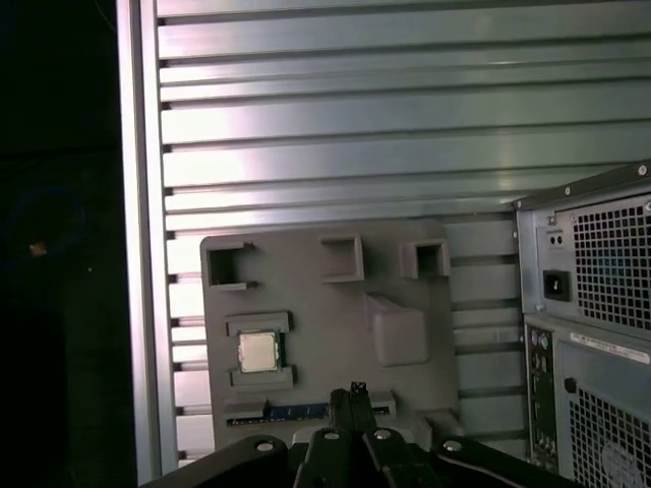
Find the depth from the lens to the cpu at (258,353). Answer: Around 0.343 m.
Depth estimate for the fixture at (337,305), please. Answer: Approximately 0.358 m.
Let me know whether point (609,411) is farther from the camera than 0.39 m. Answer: No.
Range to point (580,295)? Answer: Point (580,295) sits about 0.297 m away.
